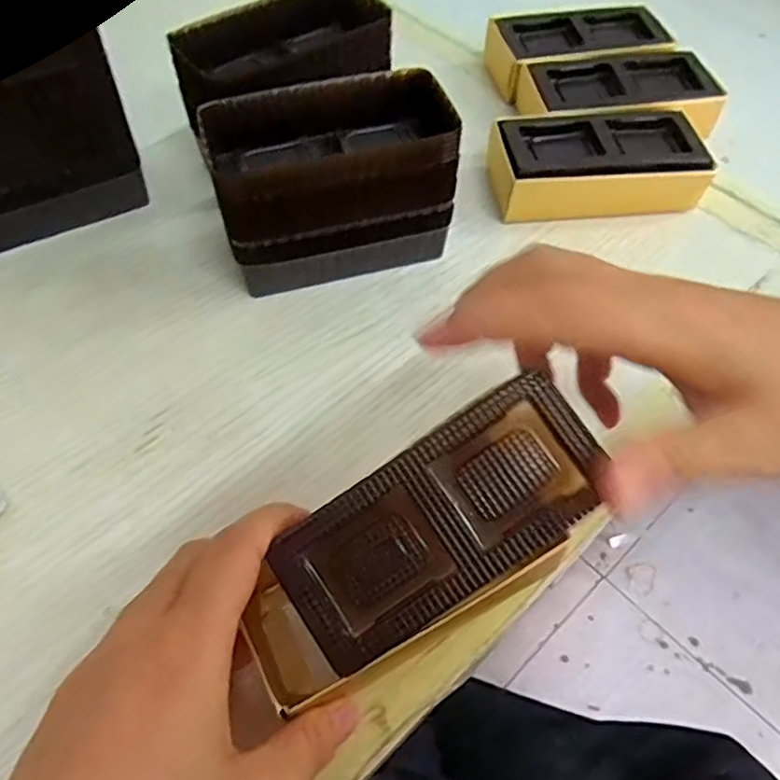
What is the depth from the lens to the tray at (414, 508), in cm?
21.4
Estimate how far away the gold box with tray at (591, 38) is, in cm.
45.7
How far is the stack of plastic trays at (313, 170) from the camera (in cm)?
32.7
